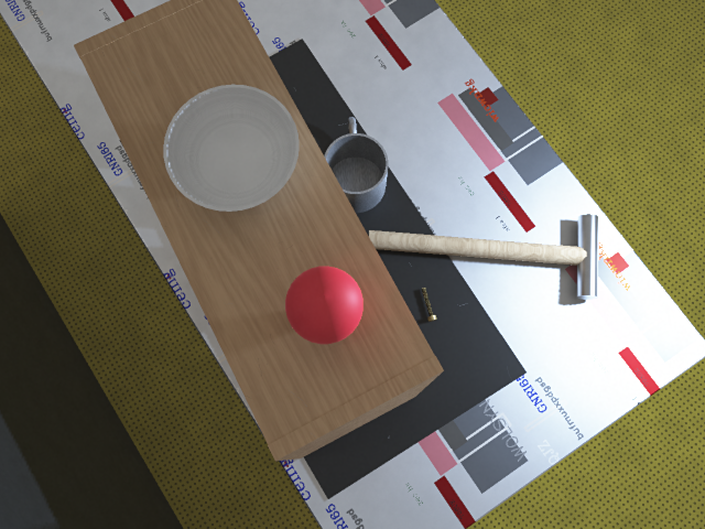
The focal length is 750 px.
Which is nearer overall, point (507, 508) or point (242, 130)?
point (242, 130)

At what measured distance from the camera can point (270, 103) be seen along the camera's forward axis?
2.279ft

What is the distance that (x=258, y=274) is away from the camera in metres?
0.68

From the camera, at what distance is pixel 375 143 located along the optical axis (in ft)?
3.20

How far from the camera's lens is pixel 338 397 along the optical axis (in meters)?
0.66

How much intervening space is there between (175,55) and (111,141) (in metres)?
0.36

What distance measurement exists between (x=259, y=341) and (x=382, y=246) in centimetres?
36.2

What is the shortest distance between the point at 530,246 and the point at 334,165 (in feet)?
0.94

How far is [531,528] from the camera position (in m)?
1.68

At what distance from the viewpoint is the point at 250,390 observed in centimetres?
65.8

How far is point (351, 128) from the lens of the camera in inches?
38.75

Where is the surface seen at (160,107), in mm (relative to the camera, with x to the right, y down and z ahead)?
(-186, -151, 723)

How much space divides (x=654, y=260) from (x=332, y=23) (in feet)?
3.61

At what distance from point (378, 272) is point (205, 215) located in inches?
6.66

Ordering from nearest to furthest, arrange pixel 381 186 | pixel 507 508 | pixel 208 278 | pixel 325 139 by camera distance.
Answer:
pixel 208 278, pixel 381 186, pixel 325 139, pixel 507 508

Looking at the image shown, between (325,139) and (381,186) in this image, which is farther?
(325,139)

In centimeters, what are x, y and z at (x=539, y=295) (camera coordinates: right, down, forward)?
(24.8, 4.2, 100.3)

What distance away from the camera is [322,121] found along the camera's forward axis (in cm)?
106.1

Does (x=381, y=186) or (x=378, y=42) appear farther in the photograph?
(x=378, y=42)

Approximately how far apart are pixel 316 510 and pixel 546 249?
1.461 ft

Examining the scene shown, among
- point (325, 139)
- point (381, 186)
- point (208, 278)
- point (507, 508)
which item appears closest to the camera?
point (208, 278)

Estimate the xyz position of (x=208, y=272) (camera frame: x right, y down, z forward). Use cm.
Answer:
(-13.1, 0.8, 68.4)

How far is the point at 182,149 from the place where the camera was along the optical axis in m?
0.70
